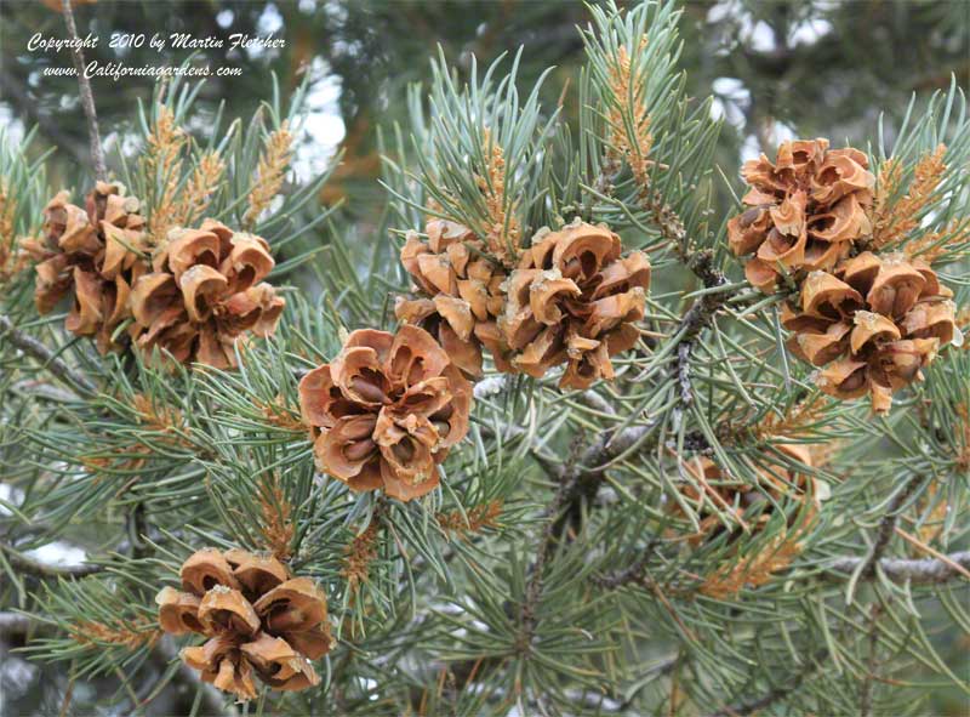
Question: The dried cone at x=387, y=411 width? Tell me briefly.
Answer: About 6.2 cm across.

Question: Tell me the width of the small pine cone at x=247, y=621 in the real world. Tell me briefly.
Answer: Roughly 6.4 cm.

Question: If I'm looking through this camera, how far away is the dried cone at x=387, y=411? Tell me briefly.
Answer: The depth is 66.0 cm.

